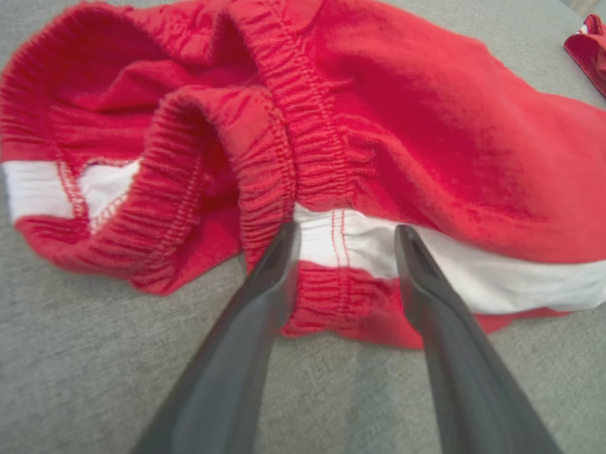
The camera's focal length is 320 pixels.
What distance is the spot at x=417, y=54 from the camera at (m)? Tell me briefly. Around 0.096 meters.
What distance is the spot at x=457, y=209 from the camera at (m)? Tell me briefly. Around 0.101 meters.
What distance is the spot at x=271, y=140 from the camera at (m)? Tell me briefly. Around 0.092 meters.
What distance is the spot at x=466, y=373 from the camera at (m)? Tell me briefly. Around 0.059 meters.
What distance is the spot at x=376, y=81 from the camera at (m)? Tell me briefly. Around 0.101 meters.
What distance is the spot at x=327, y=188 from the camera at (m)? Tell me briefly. Around 0.104 meters.
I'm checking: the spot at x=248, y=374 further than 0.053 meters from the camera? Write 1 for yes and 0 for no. 1
